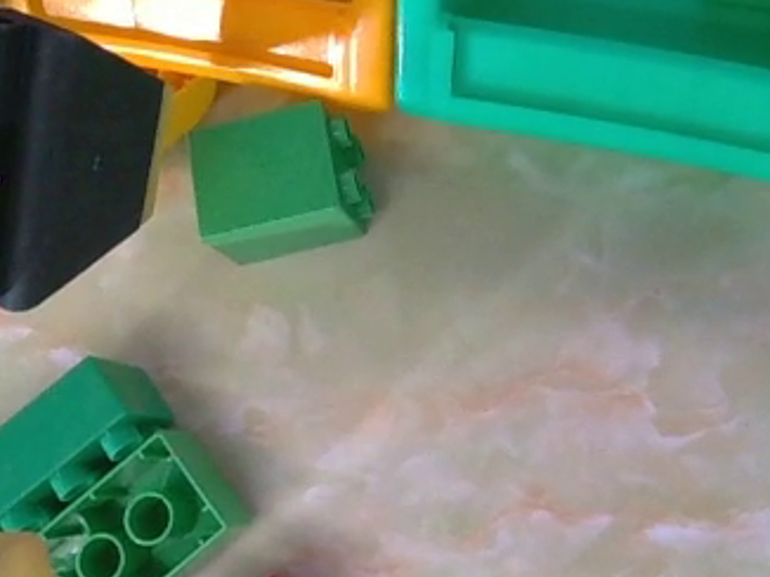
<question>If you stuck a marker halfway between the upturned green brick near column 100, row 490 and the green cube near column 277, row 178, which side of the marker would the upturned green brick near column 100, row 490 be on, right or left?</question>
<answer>left</answer>
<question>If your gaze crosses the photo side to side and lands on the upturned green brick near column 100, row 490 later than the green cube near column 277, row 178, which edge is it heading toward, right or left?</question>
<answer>left</answer>
